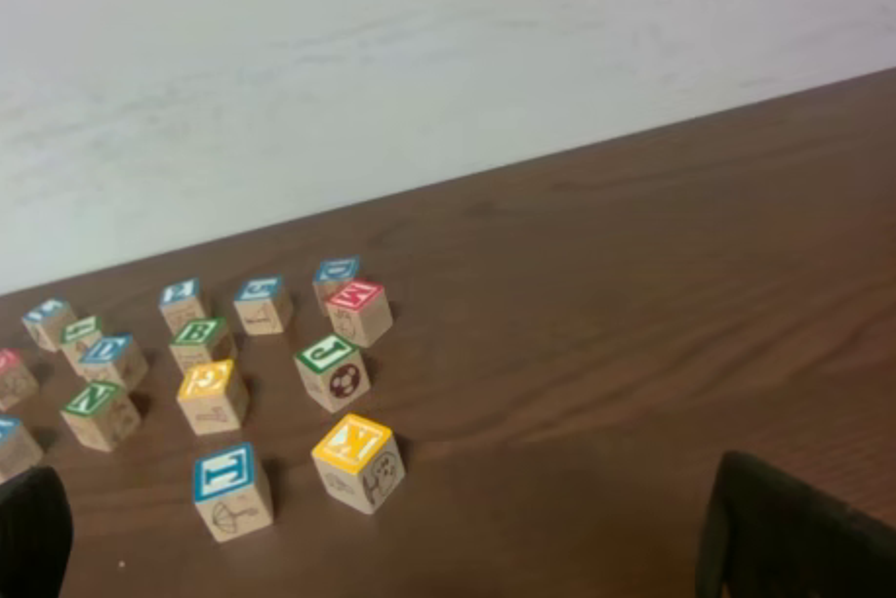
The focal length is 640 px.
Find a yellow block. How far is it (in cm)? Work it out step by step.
Location: (358, 458)
Endpoints: (330, 495), (389, 430)
Span in the image = sqrt((389 - 330)**2 + (495 - 430)**2) = 88 px
Real span ~ 4.4 cm
Depth = focal length * real span / span in the image = 640 * 4.4 / 88 = 32.0 cm
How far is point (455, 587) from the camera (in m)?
0.260
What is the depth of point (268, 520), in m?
0.309
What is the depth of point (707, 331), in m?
0.353
